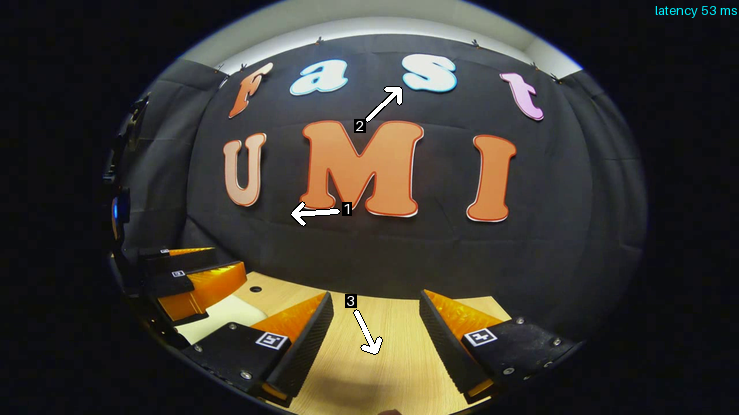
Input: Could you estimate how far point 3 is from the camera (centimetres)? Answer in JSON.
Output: {"value_cm": 35.9}
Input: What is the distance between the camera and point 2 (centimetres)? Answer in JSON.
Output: {"value_cm": 45.2}
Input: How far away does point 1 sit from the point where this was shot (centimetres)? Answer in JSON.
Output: {"value_cm": 57.1}
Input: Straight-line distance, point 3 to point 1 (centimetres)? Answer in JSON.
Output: {"value_cm": 53.3}
